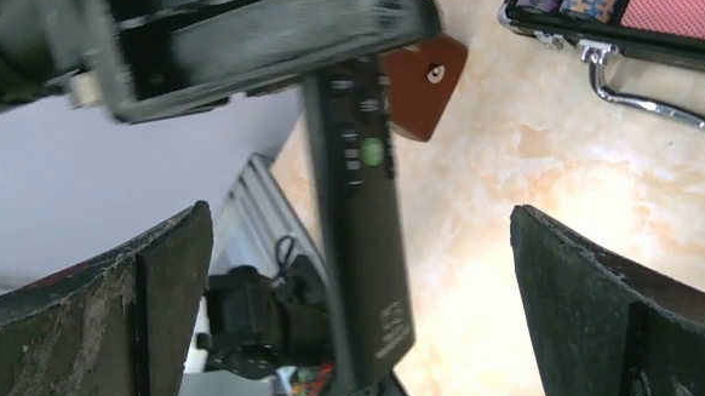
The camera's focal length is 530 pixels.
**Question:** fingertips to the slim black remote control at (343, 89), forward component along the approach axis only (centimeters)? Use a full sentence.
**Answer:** The remaining forward travel before the fingers are even with the slim black remote control at (343, 89) is 3.6 centimeters.

